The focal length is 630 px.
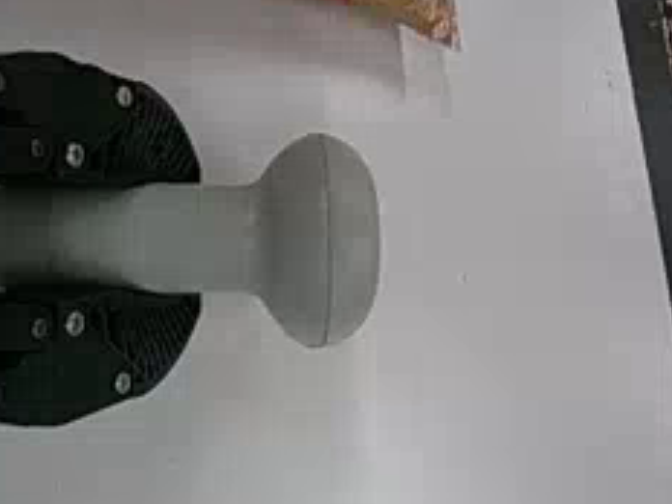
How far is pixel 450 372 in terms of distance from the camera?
0.321 m

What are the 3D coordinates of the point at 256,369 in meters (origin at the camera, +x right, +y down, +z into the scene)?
(-0.032, 0.048, 0.264)

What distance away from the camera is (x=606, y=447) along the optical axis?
381 millimetres

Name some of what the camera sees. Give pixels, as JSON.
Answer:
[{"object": "scanner", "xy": [317, 238]}]

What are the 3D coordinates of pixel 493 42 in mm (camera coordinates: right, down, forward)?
(100, -133, 386)

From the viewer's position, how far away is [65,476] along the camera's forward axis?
8.72 inches

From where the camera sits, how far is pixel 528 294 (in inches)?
14.34

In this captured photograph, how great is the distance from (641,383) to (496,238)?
16.3cm

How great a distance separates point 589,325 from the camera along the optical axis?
0.392 m

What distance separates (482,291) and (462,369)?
46mm

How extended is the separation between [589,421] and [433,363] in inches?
5.19

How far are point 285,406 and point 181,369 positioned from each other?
0.047m

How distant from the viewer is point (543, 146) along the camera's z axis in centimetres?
39.6

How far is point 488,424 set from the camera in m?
0.329

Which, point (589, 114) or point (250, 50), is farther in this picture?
point (589, 114)

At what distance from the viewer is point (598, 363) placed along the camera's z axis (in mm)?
390

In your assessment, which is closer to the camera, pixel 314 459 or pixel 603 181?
pixel 314 459

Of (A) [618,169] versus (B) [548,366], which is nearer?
(B) [548,366]
